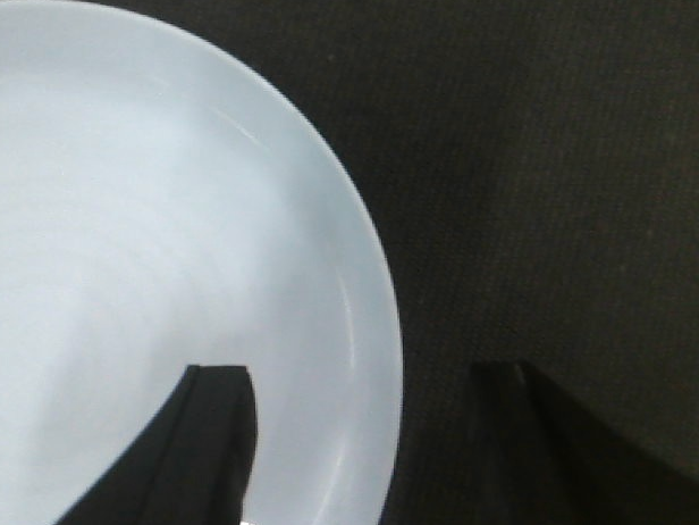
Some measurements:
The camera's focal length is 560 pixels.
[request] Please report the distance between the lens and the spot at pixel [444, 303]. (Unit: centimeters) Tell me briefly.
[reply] I'd estimate 15.0 centimeters.
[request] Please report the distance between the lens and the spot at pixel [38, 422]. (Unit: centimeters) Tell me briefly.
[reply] I'd estimate 14.0 centimeters.
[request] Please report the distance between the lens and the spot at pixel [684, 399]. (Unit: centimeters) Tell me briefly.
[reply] I'd estimate 15.5 centimeters.
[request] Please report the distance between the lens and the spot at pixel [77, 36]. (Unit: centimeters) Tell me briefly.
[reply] I'd estimate 13.7 centimeters.
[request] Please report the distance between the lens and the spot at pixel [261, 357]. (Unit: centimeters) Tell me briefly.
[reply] I'd estimate 14.3 centimeters.
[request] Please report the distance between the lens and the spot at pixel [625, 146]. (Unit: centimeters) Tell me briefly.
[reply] I'd estimate 15.8 centimeters.
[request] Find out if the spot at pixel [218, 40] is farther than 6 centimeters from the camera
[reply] yes
